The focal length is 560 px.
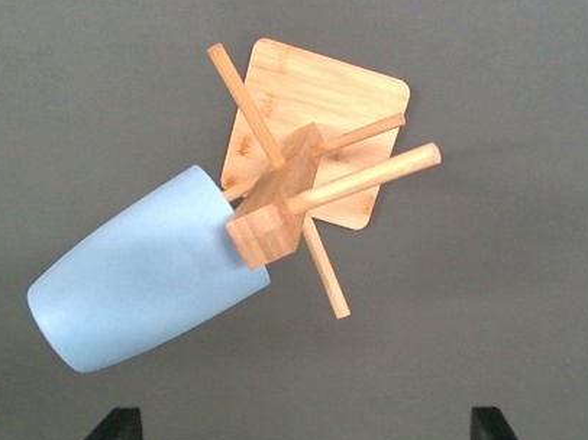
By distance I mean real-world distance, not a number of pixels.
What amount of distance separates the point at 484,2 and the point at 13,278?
1.921 ft

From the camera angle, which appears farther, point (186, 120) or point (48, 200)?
point (48, 200)

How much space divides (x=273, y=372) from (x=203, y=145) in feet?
0.890

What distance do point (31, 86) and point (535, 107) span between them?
0.516m

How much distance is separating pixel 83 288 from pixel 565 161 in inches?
19.10

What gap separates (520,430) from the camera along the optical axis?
641mm

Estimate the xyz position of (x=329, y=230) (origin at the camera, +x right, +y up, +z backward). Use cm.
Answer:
(3.9, -1.2, -60.3)

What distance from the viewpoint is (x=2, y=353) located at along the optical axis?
679 mm

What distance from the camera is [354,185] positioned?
28.9 centimetres

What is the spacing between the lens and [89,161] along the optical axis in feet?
2.003

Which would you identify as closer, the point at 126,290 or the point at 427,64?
the point at 126,290

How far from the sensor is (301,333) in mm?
636

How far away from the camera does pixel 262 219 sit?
0.251m

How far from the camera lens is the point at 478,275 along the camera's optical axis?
0.599 metres

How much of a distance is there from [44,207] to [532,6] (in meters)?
0.547

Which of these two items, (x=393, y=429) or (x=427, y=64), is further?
(x=393, y=429)

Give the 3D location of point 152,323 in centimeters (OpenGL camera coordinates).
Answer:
(-6.9, -5.1, -28.1)

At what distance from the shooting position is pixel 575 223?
57.5 centimetres

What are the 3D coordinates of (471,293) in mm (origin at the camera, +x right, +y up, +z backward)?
(196, -81, -605)

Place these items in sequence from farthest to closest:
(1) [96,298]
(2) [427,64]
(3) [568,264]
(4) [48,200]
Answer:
(4) [48,200] → (3) [568,264] → (2) [427,64] → (1) [96,298]

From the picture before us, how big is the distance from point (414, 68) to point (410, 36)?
0.031 m

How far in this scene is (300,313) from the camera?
2.068 ft

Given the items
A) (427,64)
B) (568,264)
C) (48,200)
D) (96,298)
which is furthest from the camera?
(48,200)
